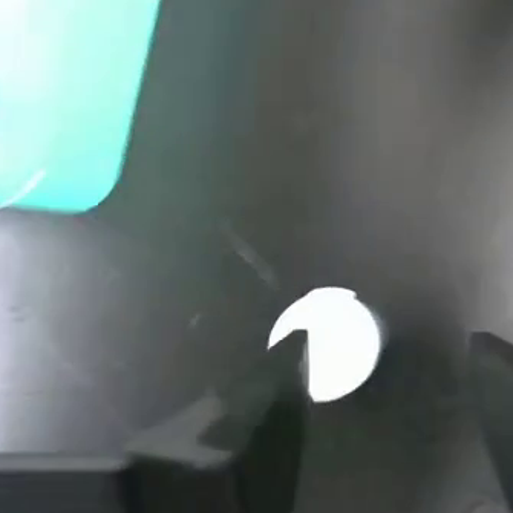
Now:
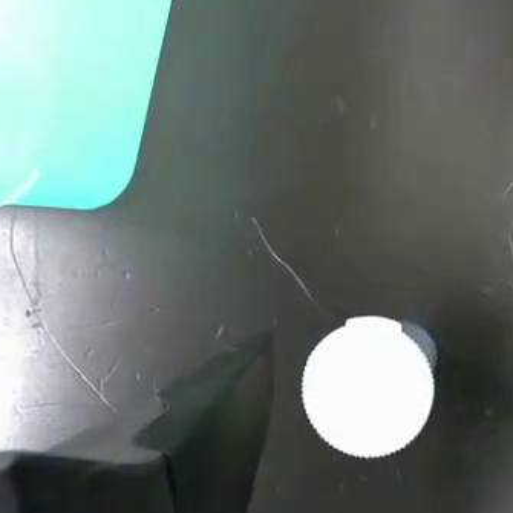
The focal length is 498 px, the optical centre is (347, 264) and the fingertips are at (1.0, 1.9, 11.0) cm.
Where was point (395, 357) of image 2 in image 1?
[349, 324]
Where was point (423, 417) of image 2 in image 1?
[365, 375]
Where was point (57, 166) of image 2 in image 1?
[52, 170]
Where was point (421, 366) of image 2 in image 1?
[370, 333]
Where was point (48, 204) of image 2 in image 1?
[41, 205]
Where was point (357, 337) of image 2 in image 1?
[319, 305]
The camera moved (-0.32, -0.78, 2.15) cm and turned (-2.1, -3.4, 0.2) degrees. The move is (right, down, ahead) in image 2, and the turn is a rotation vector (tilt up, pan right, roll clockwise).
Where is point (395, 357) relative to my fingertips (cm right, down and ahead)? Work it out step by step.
Same point in image 1: (349, 324)
Lens distortion: small
Corrected for the turn = (349, 324) rotated by (2.1, 3.4, -0.2) degrees = (379, 306)
Parallax in y = 306 − 357 = -51 px
Pixels from centre = 306 − 264 = 42 px
Depth = (focal length × move down − pixels from centre × move ahead) / parallax = (498 × (-0.78) − 42 × 2.15) / (-51) = (-388.44 − 90.3) / (-51) = -478.74 / (-51) = 9.4 cm
Right of the camera = (x − centre x) × depth / focal length = (395 − 347) × 9.4 / 498 = 0.9 cm
Down from the camera = (y − centre y) × depth / focal length = (357 − 264) × 9.4 / 498 = 1.8 cm
From the fingertips = (right, down, depth) − fingertips = (0.9, 1.8, 9.4) − (1.0, 1.9, 11.0) = (-0.1, -0.1, -1.6) cm
Between the fingers? yes
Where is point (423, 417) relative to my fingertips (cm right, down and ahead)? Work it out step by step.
Same point in image 1: (365, 375)
Lens distortion: small
Corrected for the turn = (365, 375) rotated by (2.1, 3.4, -0.2) degrees = (395, 356)
Parallax in y = 356 − 417 = -61 px
Pixels from centre = 356 − 264 = 92 px
Depth = (focal length × move down − pixels from centre × move ahead) / parallax = (498 × (-0.78) − 92 × 2.15) / (-61) = (-388.44 − 197.8) / (-61) = -586.24 / (-61) = 9.6 cm
Right of the camera = (x − centre x) × depth / focal length = (423 − 347) × 9.6 / 498 = 1.5 cm
Down from the camera = (y − centre y) × depth / focal length = (417 − 264) × 9.6 / 498 = 2.9 cm
From the fingertips = (right, down, depth) − fingertips = (1.5, 2.9, 9.6) − (1.0, 1.9, 11.0) = (0.5, 1.0, -1.4) cm
Between the fingers? yes
